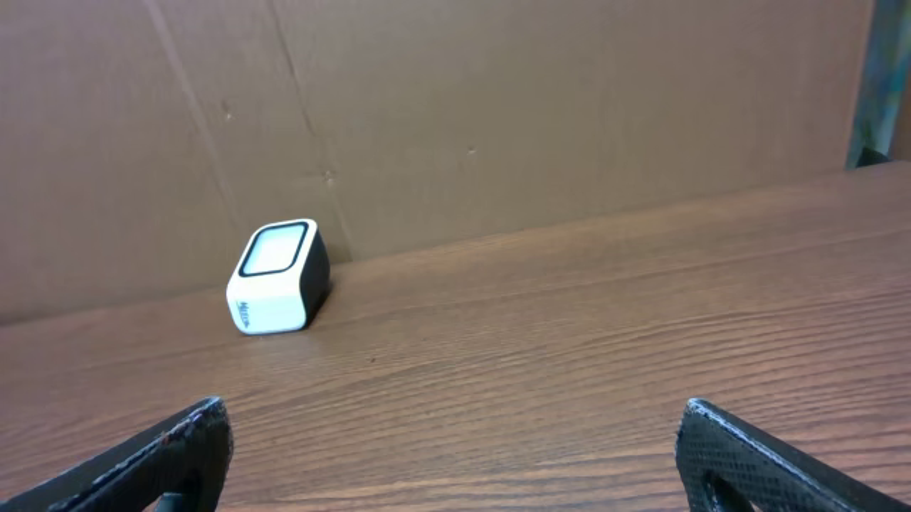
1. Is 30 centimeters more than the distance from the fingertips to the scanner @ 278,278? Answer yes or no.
No.
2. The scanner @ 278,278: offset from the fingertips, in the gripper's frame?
19.1 centimeters to the left; 16.1 centimeters down; 37.3 centimeters forward.
